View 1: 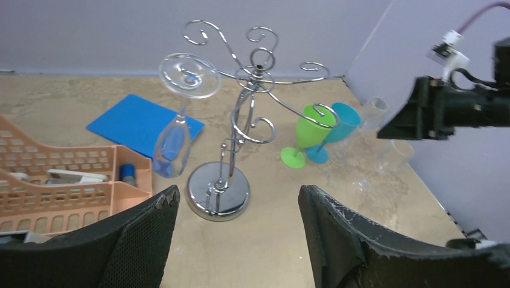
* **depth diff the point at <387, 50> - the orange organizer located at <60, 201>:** 50.8 cm.
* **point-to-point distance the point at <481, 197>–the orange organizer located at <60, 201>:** 103.2 cm.
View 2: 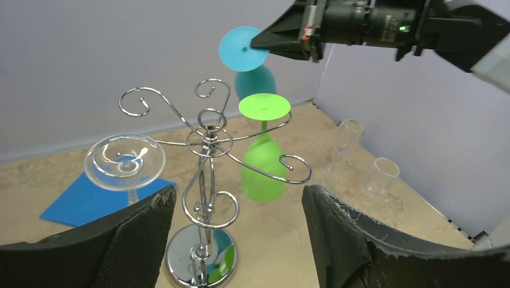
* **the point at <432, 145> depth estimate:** 77.6 cm.
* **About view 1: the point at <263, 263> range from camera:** 52.3 cm.
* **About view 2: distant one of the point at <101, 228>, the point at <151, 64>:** The point at <151, 64>.
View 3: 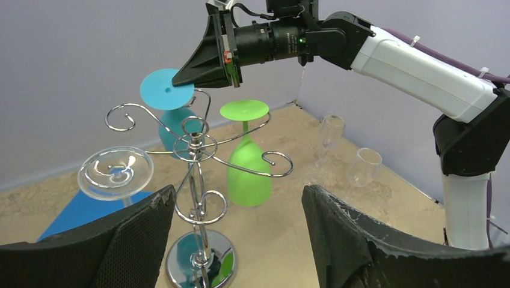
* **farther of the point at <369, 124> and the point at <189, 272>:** The point at <369, 124>.
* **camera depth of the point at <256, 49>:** 37.0 cm.
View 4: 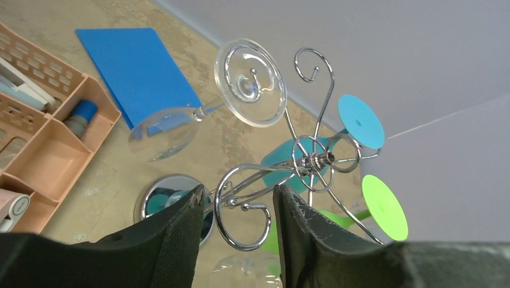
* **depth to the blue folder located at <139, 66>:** 51.5 cm.
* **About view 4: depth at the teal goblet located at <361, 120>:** 31.0 cm.
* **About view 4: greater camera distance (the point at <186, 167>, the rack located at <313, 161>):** The point at <186, 167>.
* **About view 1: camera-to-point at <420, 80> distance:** 39.5 cm.
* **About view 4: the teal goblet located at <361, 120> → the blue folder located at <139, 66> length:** 43.7 cm.
